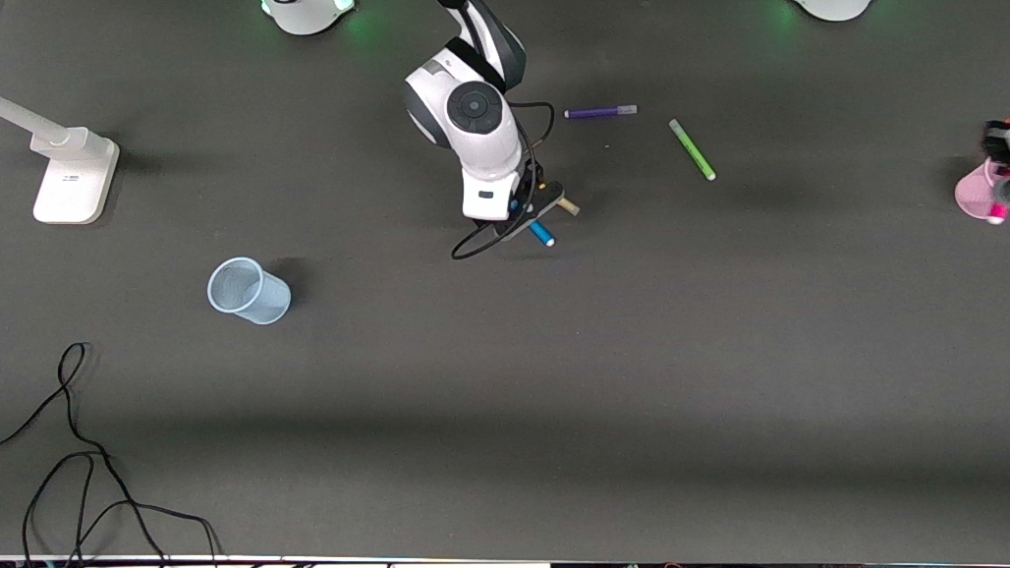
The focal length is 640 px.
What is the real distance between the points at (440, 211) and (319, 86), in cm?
35.7
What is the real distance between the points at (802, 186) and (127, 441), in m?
1.177
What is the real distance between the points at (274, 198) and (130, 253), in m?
0.263
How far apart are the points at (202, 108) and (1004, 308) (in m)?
1.446
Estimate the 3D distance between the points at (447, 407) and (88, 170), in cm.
79.4
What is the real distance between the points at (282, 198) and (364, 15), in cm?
40.9
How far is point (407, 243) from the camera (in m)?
1.110
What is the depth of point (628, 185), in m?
1.128
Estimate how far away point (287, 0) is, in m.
1.183
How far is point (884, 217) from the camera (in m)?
1.085
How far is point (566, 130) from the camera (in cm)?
117.1
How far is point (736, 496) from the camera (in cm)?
94.9
